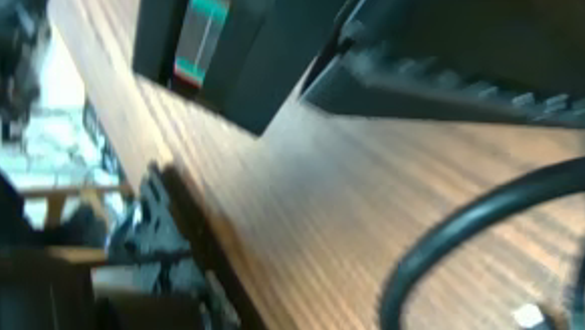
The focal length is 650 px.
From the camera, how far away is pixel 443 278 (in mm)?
301

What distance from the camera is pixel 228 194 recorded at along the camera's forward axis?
465 millimetres

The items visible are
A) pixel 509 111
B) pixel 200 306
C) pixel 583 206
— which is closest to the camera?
pixel 509 111

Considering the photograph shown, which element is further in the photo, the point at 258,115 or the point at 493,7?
the point at 258,115

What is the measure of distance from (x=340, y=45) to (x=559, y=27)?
3.0cm

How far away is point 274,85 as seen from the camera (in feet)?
0.348

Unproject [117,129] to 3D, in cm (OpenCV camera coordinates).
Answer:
(-15.8, -3.3, 63.2)

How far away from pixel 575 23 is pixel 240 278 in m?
0.383

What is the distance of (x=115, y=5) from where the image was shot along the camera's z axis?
66.8 cm

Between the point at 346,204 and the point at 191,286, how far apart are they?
12.6 centimetres

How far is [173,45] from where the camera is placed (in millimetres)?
109

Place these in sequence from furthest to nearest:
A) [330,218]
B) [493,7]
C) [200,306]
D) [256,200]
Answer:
[256,200] → [200,306] → [330,218] → [493,7]

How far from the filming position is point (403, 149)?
0.331 m

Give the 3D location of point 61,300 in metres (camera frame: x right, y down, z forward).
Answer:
(-0.112, 0.067, 0.344)

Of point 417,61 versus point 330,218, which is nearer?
point 417,61

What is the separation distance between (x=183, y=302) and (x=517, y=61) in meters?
0.343

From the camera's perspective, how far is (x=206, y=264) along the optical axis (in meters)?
0.440

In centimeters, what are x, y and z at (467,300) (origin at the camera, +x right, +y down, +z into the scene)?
(8.0, 6.2, 29.0)

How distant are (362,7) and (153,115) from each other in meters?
0.509

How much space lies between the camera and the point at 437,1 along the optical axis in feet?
0.244

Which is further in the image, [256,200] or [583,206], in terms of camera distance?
[256,200]

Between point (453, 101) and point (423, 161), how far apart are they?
225 millimetres

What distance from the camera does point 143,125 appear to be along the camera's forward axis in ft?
1.919
